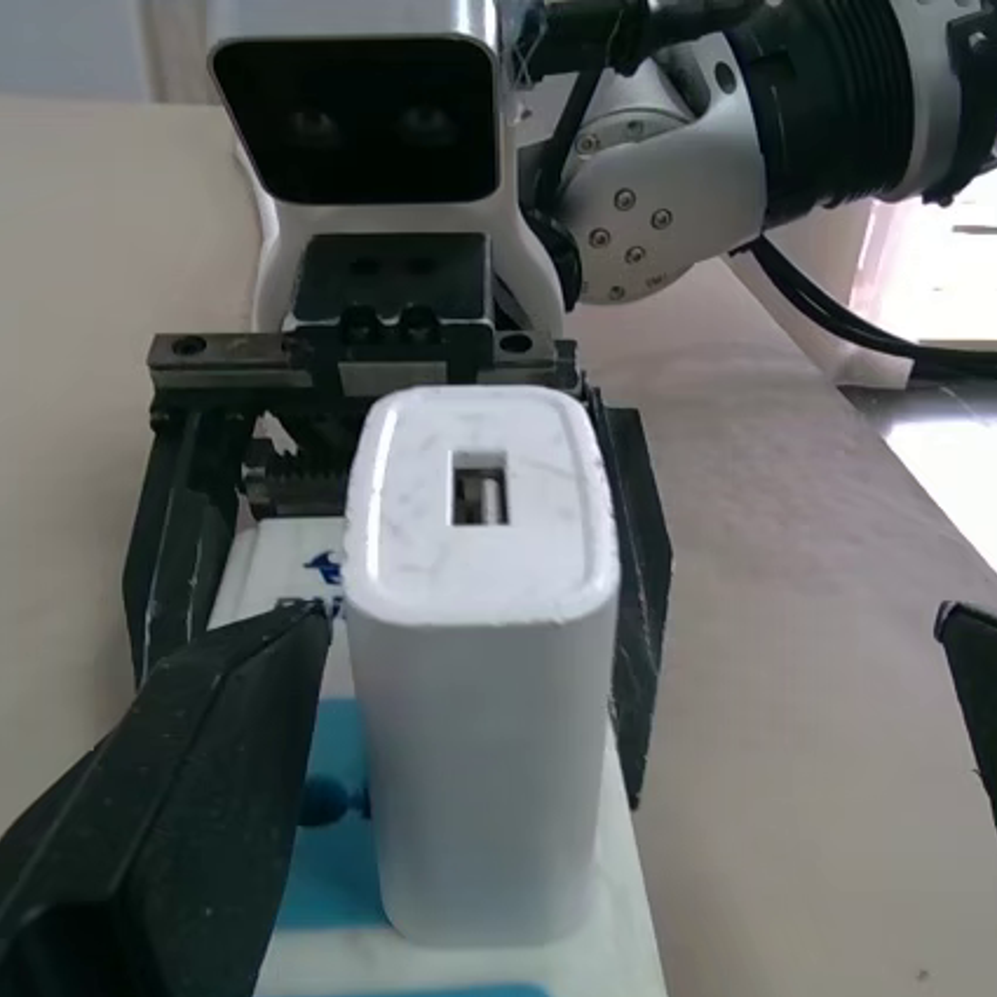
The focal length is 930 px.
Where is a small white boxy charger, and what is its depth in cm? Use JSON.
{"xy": [479, 503], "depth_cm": 9.3}
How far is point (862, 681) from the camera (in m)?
0.19
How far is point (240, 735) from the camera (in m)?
0.08
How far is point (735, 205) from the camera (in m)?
0.24
